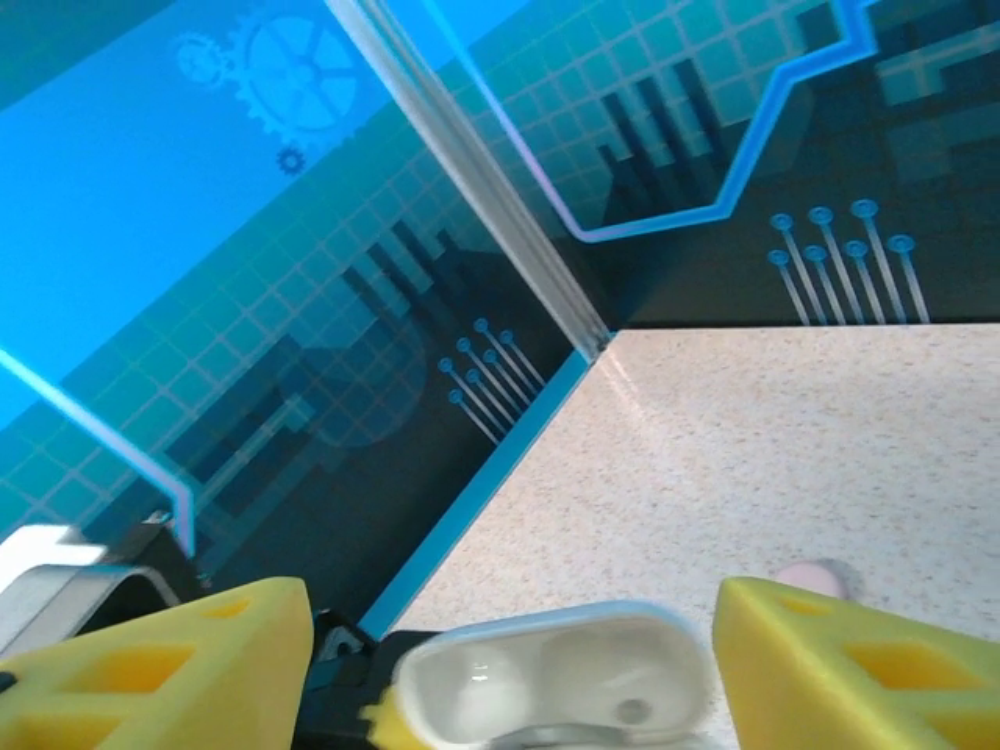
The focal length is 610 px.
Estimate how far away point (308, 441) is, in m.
0.690
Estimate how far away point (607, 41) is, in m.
0.547
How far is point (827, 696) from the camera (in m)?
0.062
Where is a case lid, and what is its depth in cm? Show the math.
Position in the image: (547, 677)
Opposite edges: (392, 675), (713, 675)
Apparent span = 713 - 392 = 321 px
Actual span: about 5.8 cm
Distance = focal length * actual span / apparent span = 610 * 5.8 / 321 = 11.0 cm
